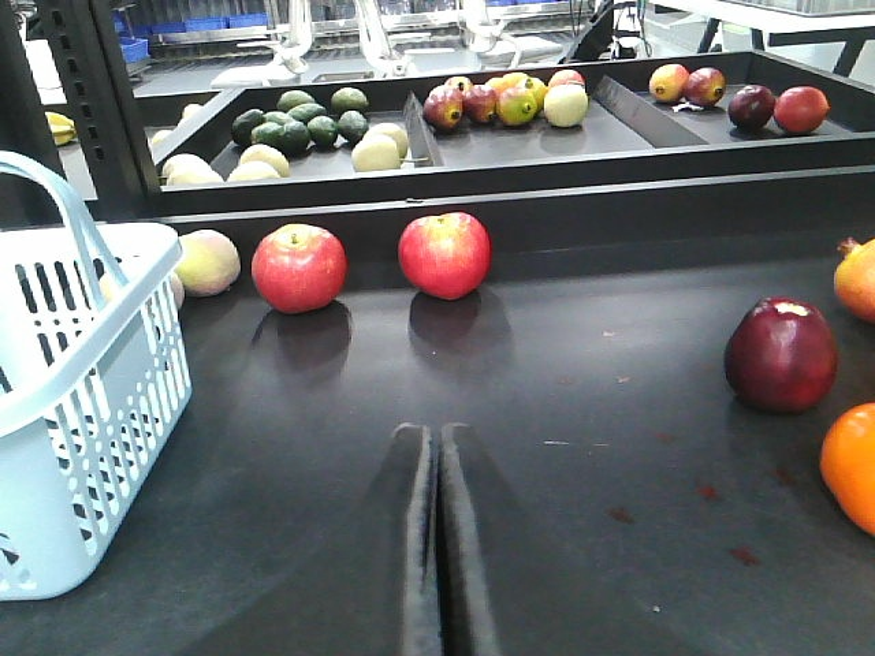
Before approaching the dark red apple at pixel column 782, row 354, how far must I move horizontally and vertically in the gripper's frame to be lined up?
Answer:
10.1 inches right, 5.4 inches down
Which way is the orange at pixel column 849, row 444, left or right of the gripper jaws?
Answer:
Right
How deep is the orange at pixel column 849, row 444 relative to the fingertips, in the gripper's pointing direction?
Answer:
10.0 inches
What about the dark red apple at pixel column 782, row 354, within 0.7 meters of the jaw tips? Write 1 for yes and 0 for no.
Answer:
1
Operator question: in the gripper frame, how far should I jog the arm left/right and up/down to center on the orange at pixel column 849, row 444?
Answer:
10.1 inches right, 6.2 inches down
